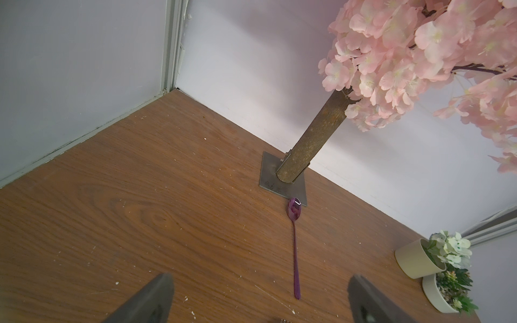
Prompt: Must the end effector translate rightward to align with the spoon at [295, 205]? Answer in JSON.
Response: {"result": true}

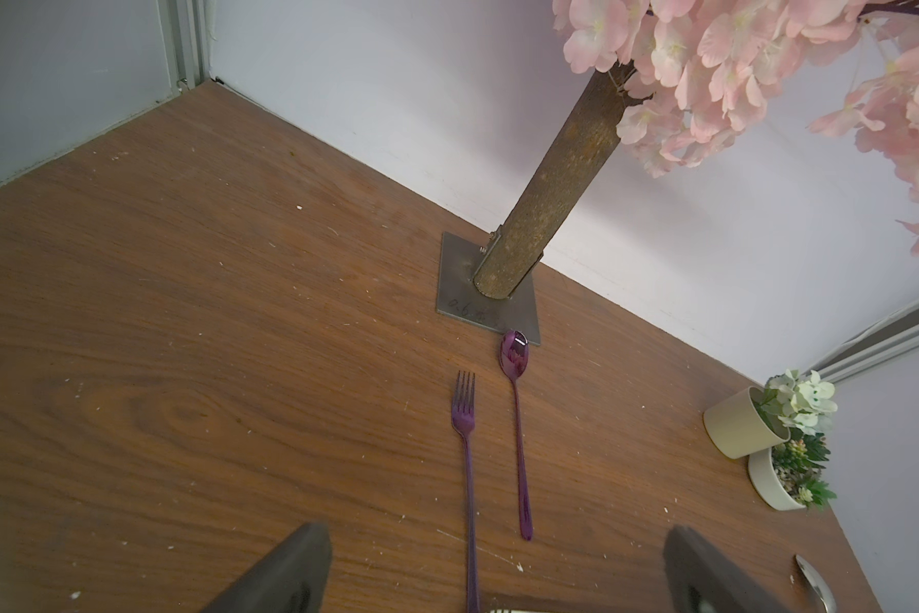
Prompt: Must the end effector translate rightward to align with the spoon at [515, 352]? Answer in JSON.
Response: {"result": true}

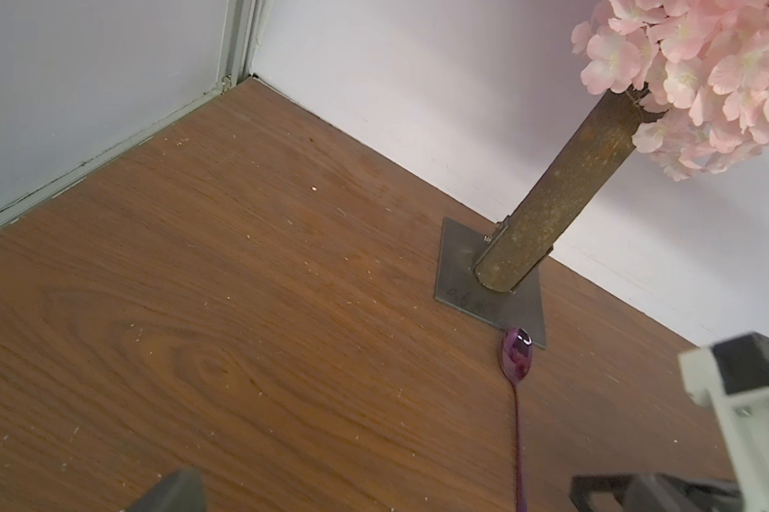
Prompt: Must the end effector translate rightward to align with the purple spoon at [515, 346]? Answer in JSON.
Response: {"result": true}

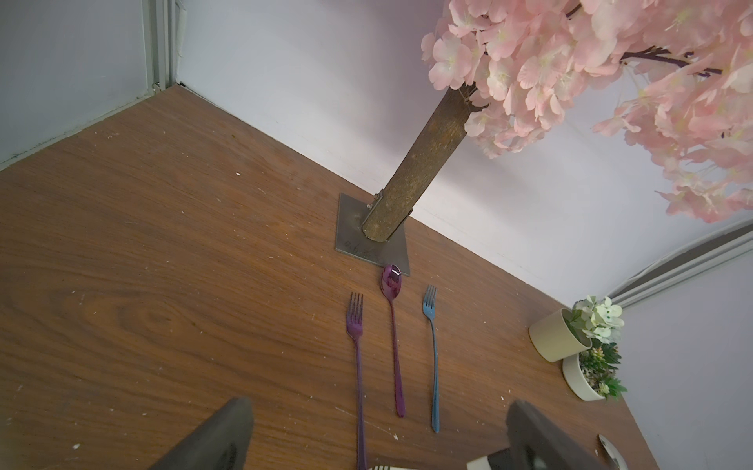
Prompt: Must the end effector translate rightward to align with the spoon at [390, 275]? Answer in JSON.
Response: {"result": true}

